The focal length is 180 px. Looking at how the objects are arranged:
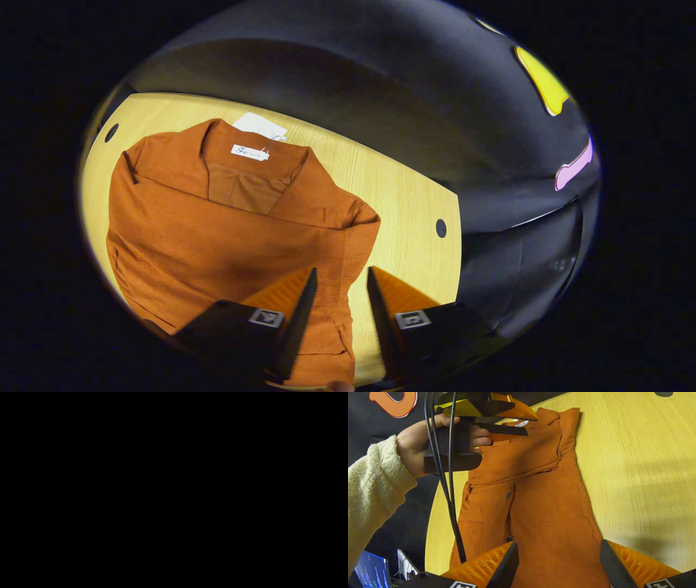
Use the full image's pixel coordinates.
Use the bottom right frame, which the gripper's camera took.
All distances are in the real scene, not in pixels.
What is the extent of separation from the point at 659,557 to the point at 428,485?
3.841ft

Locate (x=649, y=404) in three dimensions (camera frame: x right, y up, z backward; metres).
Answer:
(0.309, 0.243, -0.293)

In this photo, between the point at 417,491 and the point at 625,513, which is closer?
the point at 625,513

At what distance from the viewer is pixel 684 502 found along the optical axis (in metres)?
0.194

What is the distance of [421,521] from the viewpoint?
1.104 meters

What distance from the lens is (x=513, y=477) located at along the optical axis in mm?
451

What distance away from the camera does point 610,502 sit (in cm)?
28.9

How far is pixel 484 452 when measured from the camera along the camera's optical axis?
628 millimetres

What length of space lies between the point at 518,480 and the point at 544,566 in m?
0.249

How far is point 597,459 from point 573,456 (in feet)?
0.182

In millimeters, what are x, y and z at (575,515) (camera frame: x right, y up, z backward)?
(99, -56, -316)

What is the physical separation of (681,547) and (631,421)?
0.327 metres

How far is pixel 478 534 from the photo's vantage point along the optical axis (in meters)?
0.469

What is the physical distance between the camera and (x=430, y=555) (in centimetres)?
65.7

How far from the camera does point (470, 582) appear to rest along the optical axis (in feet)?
0.304

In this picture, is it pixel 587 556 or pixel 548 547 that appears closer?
pixel 587 556

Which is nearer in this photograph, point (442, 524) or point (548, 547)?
point (548, 547)
